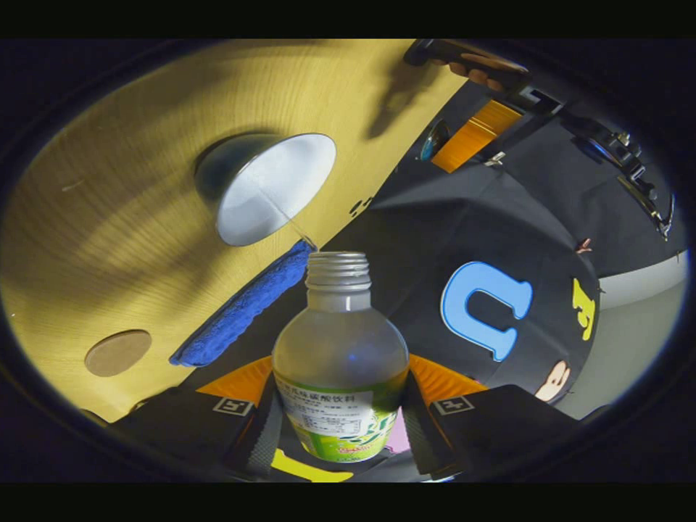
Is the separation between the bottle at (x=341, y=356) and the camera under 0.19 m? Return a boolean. True
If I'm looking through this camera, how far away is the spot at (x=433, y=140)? Around 0.155 m.
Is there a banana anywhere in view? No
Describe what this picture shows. A fisheye view shows a gripper with black and orange fingers holding a bottle with a green label, near a cup with a white inside and a blue cloth-like item on a wooden surface, with a dark area holding colourful letter shapes to the right.
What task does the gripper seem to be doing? Handling a bottle near a cup, perhaps pouring
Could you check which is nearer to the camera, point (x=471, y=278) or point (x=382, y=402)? Point (x=382, y=402).
